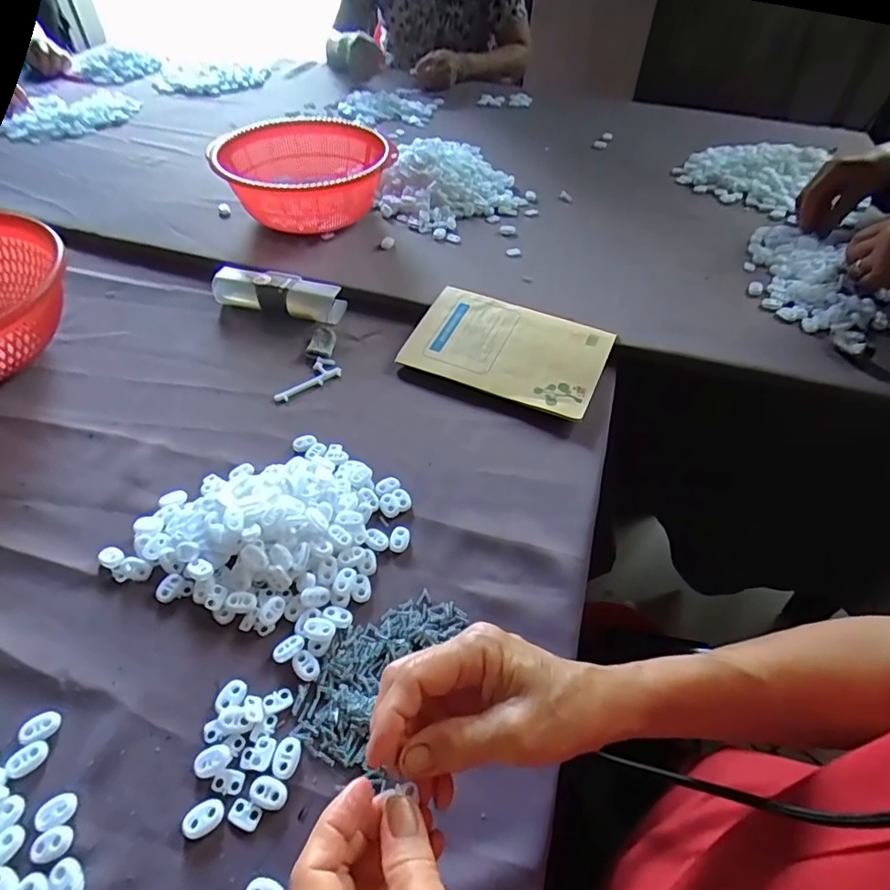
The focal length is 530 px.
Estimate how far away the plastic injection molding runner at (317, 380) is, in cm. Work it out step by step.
Edge pixels: (272, 399), (339, 366)
Physical size ≈ 7.8 cm
Size in the image = √((339 − 272)² + (399 − 366)²) = 75 px
Depth = focal length × physical size ÷ size in the image = 530 × 7.8 ÷ 75 = 55.1 cm
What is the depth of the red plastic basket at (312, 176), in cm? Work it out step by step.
Edge pixels: (206, 157), (396, 157)
Physical size ≈ 26.6 cm
Size in the image = 396 − 206 = 190 px
Depth = focal length × physical size ÷ size in the image = 530 × 26.6 ÷ 190 = 74.2 cm
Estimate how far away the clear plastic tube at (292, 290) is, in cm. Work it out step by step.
Edge pixels: (211, 281), (347, 306)
Physical size ≈ 16.4 cm
Size in the image = √((347 − 211)² + (306 − 281)²) = 138 px
Depth = focal length × physical size ÷ size in the image = 530 × 16.4 ÷ 138 = 63.0 cm
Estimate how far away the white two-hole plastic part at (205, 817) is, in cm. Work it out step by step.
Edge pixels: (183, 835), (223, 803)
Physical size ≈ 3.0 cm
Size in the image = √((223 − 183)² + (835 − 803)²) = 51 px
Depth = focal length × physical size ÷ size in the image = 530 × 3.0 ÷ 51 = 31.2 cm
